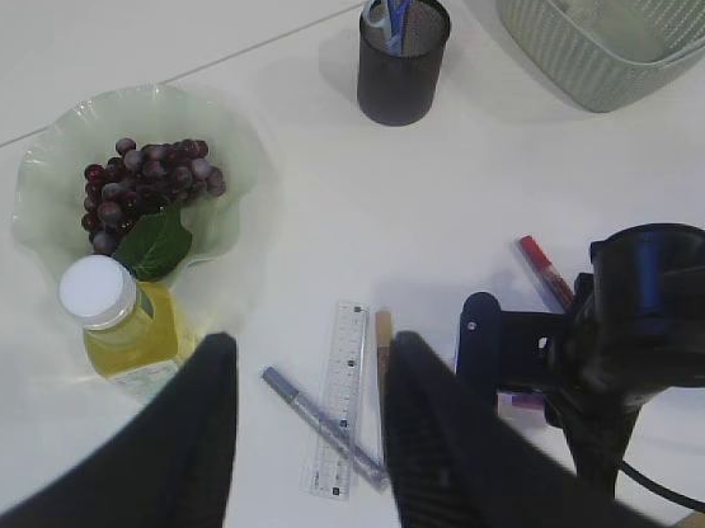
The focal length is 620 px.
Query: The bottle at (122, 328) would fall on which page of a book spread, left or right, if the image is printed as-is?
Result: left
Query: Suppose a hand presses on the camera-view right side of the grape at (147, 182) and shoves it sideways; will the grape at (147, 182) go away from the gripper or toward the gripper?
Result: away from the gripper
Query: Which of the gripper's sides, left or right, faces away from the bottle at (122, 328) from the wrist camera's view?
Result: right
